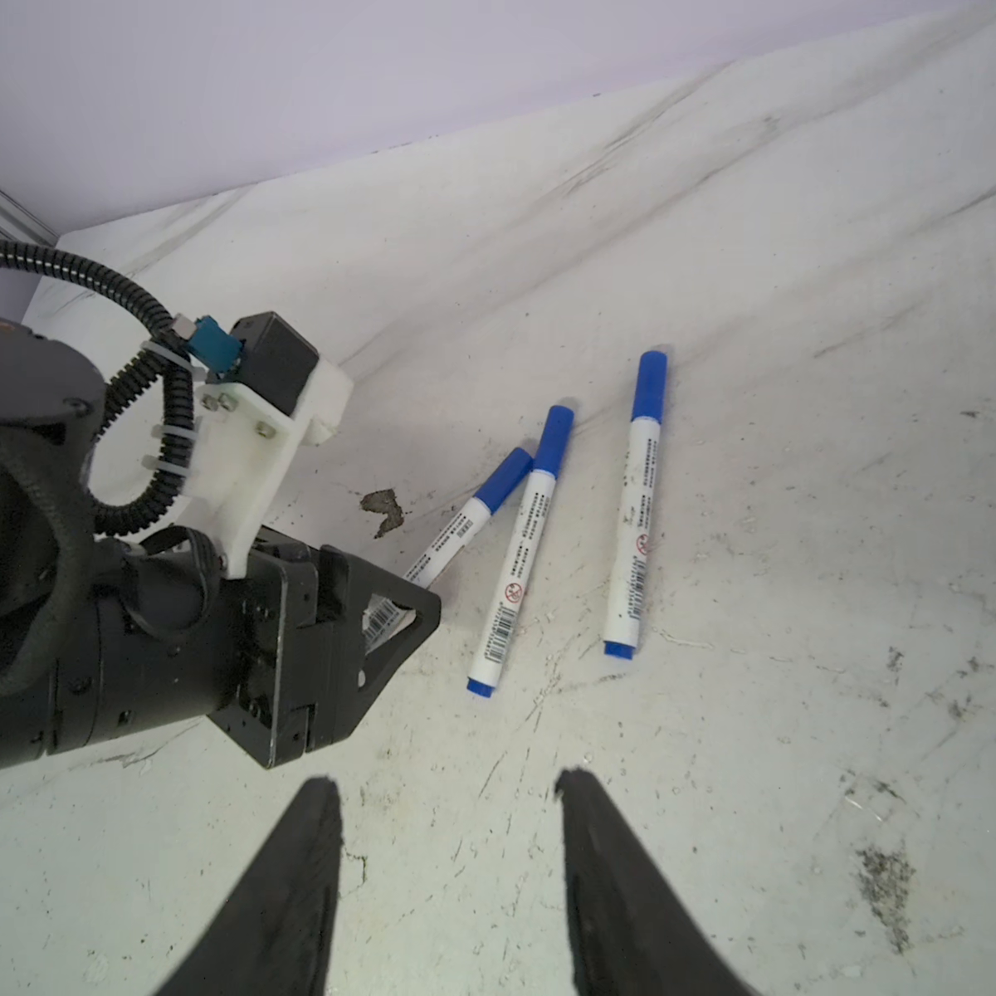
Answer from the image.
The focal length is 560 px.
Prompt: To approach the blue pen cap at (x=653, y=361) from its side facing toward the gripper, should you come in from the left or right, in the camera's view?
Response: Left

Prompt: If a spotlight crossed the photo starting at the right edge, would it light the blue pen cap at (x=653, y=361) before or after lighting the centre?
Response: Before

